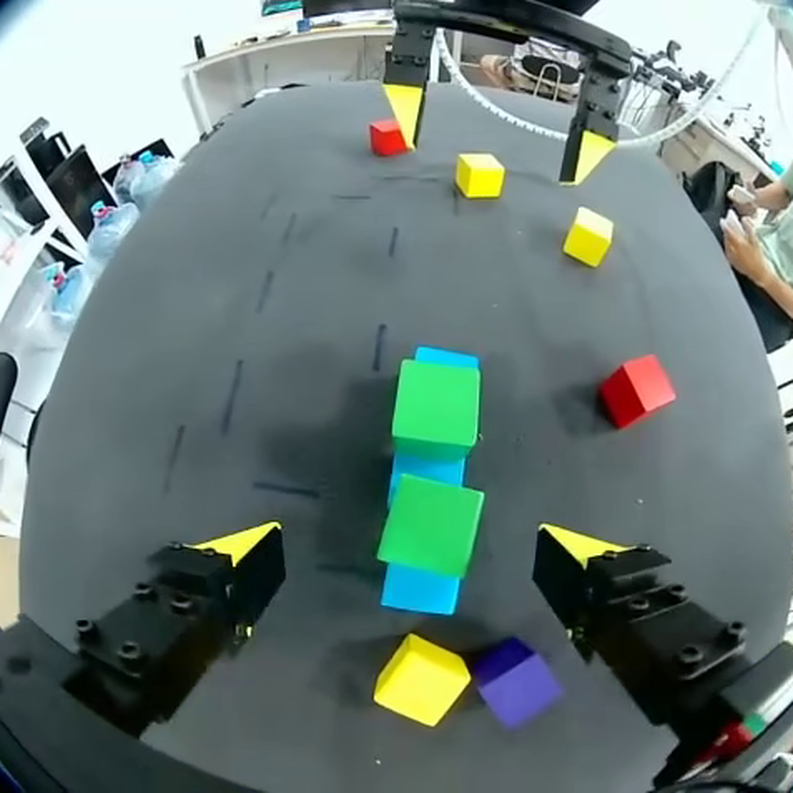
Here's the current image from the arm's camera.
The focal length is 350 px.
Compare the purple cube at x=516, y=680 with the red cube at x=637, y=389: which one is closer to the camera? the purple cube
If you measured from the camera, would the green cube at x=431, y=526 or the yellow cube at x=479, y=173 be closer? the green cube
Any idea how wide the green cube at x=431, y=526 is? ~0.029 m
